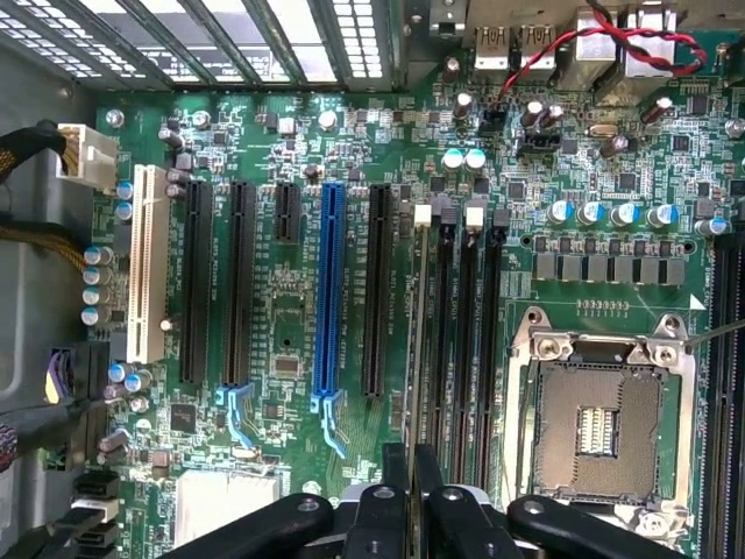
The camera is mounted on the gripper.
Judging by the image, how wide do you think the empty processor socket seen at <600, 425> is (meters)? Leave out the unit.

0.050

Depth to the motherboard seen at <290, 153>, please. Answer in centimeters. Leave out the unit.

20.6

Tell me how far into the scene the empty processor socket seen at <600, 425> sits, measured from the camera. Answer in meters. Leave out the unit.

0.193

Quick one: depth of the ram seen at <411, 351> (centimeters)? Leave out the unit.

20.0

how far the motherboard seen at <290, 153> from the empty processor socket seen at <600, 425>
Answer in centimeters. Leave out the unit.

18.0

